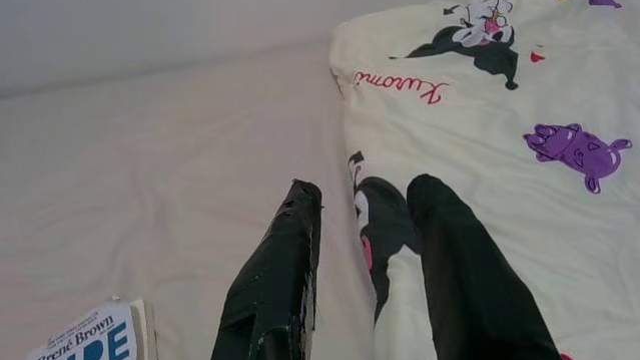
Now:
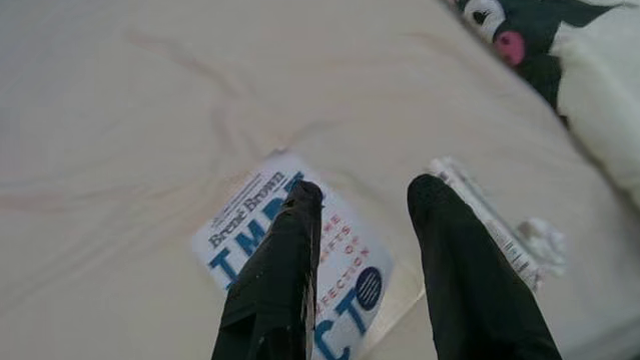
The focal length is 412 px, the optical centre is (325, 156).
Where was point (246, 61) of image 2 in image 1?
[173, 193]
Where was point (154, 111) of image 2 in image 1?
[85, 218]
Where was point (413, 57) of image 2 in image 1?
hidden
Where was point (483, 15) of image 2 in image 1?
[357, 211]
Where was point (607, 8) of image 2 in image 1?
hidden
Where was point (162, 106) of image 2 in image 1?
[93, 215]
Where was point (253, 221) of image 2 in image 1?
[73, 355]
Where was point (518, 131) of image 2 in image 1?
[333, 344]
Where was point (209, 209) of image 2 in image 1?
[61, 327]
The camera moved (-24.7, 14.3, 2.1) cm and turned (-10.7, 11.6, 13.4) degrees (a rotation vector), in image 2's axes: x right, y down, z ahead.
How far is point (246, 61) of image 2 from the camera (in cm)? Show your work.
Match in image 1: (173, 193)
Lens distortion: small
Corrected for the turn = (173, 193) rotated by (10.7, -11.6, -13.4) degrees = (77, 164)
Disparity in x = 77 − 246 = -169 px
Pixels from centre = 77 − 325 = -248 px
Depth = (focal length × move right − pixels from centre × move ahead) / disparity = (412 × (-24.7) − (-248) × 2.1) / (-169) = (-10176.4 − (-520.8)) / (-169) = -9655.6 / (-169) = 57.1 cm
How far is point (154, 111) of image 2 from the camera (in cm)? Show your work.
Match in image 1: (85, 218)
Lens distortion: small
Corrected for the turn = (85, 218) rotated by (10.7, -11.6, -13.4) degrees = (-19, 216)
Disparity in x = -19 − 154 = -173 px
Pixels from centre = -19 − 325 = -344 px
Depth = (focal length × move right − pixels from centre × move ahead) / disparity = (412 × (-24.7) − (-344) × 2.1) / (-173) = (-10176.4 − (-722.4)) / (-173) = -9454 / (-173) = 54.6 cm
